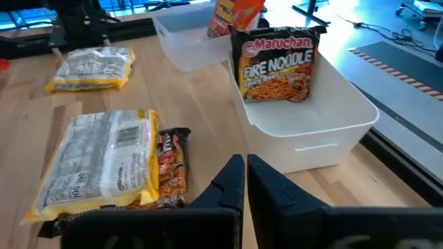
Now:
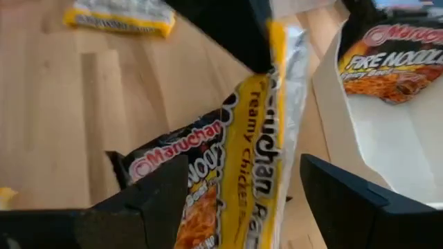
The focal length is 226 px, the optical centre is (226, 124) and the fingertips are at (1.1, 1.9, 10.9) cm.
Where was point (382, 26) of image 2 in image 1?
[248, 42]
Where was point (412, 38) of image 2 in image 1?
[275, 47]
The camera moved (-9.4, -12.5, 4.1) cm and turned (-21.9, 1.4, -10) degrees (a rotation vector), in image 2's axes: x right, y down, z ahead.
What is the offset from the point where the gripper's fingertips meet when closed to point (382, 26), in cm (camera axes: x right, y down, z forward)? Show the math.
Match in image 1: (248, 42)
Lens distortion: small
Without the rotation = (248, 42) rotated by (21.9, -1.4, 10) degrees = (274, -71)
Disparity in x = 274 − 382 = -108 px
Pixels from centre = 274 − 226 = 48 px
Depth = (focal length × move right − pixels from centre × move ahead) ÷ disparity = (226 × (-9.4) − 48 × 4.1) ÷ (-108) = (-2124.4 − 196.8) ÷ (-108) = -2321.2 ÷ (-108) = 21.5 cm
Right of the camera ≈ 15.1 cm
Down from the camera ≈ -9.5 cm
Offset = (right, down, depth) − fingertips = (15.1, -9.5, 21.5) − (1.1, 1.9, 10.9) = (14.0, -11.4, 10.6) cm
Between the fingers? no
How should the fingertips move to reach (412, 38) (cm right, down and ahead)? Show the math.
Match in image 1: (275, 47)
Lens distortion: small
Without the rotation = (275, 47) rotated by (21.9, -1.4, 10) degrees = (304, -56)
Disparity in x = 304 − 412 = -108 px
Pixels from centre = 304 − 226 = 78 px
Depth = (focal length × move right − pixels from centre × move ahead) ÷ disparity = (226 × (-9.4) − 78 × 4.1) ÷ (-108) = (-2124.4 − 319.8) ÷ (-108) = -2444.2 ÷ (-108) = 22.6 cm
Right of the camera ≈ 18.9 cm
Down from the camera ≈ -8.8 cm
Offset = (right, down, depth) − fingertips = (18.9, -8.8, 22.6) − (1.1, 1.9, 10.9) = (17.8, -10.7, 11.7) cm
Between the fingers? no
